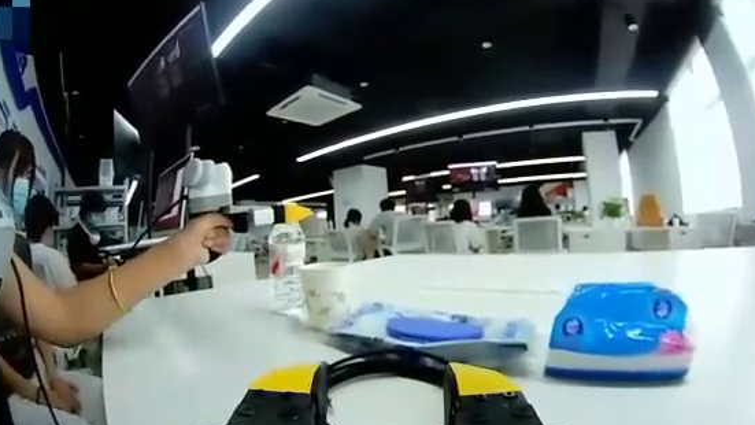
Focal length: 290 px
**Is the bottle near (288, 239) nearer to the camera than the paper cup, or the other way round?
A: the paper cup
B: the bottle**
A: the paper cup

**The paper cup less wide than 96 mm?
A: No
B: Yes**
B: Yes

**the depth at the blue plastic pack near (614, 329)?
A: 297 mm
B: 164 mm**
B: 164 mm

